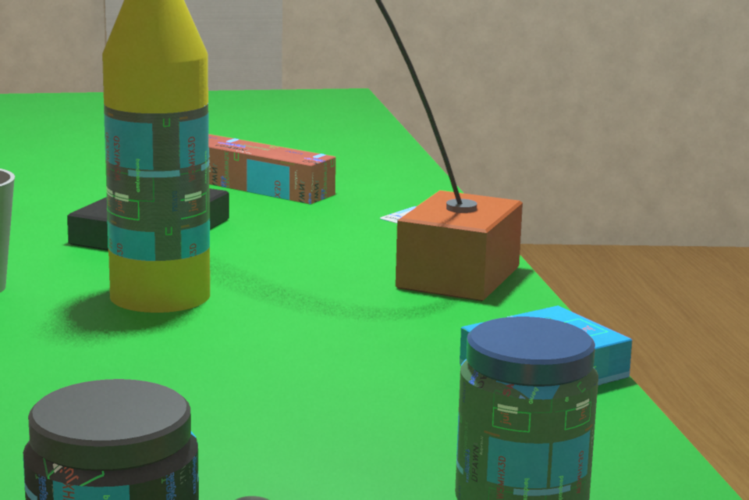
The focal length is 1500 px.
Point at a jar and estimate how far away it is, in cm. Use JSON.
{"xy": [111, 444], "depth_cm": 65.6}
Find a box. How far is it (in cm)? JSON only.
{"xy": [271, 170], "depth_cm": 140.9}
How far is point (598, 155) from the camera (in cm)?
401.8
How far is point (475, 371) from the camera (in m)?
0.79
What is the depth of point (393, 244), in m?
1.28
